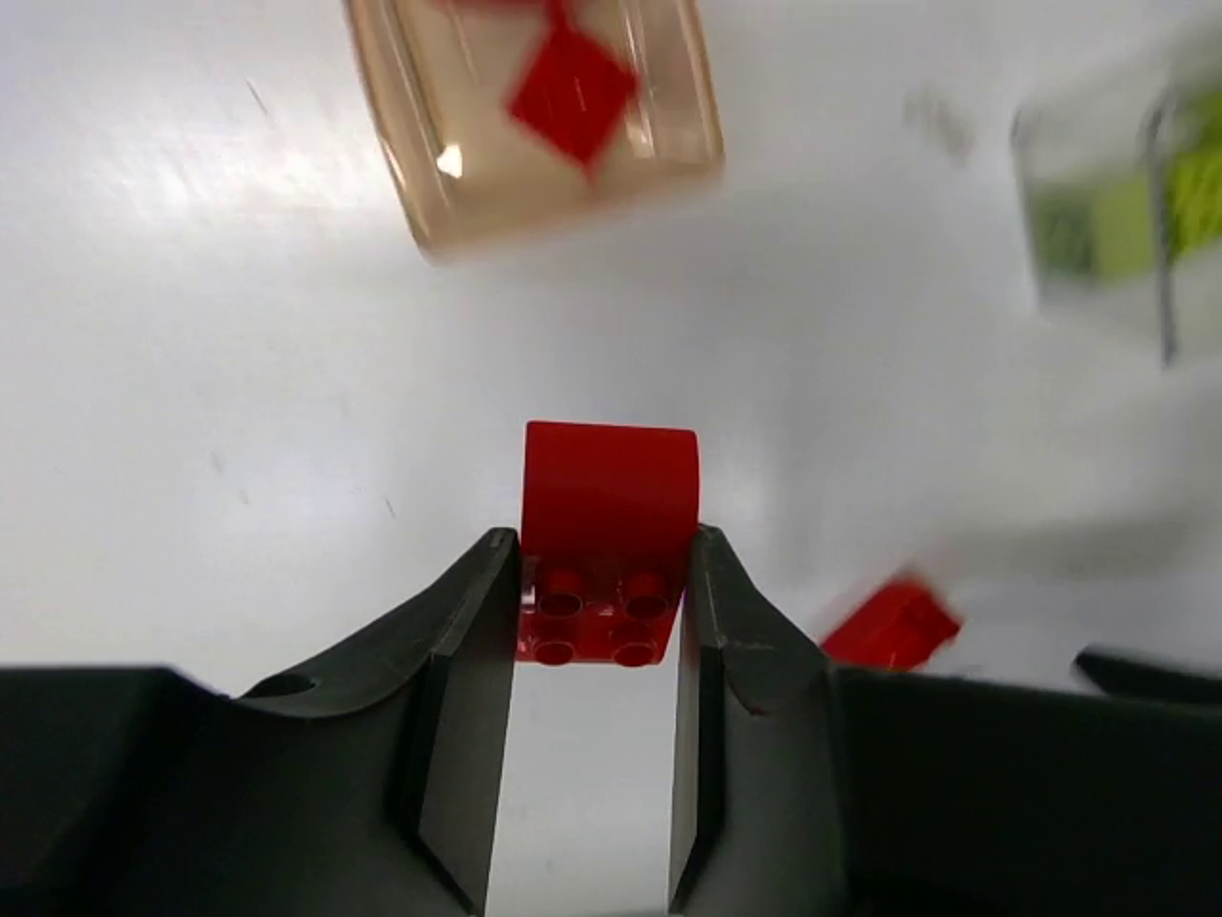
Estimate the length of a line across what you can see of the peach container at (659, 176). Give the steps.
Real size ~ 10.8 cm
Edges: (376, 133), (709, 66)
Size in the image = sqrt((709 - 376)**2 + (133 - 66)**2) = 340 px
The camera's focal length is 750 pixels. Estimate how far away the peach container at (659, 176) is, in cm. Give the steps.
Depth = focal length * real size / size in the image = 750 * 10.8 / 340 = 23.8 cm
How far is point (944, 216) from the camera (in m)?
0.269
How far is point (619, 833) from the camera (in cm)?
36.5
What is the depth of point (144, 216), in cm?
23.3
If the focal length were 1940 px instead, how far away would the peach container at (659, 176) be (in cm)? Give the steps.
Depth = focal length * real size / size in the image = 1940 * 10.8 / 340 = 61.6 cm
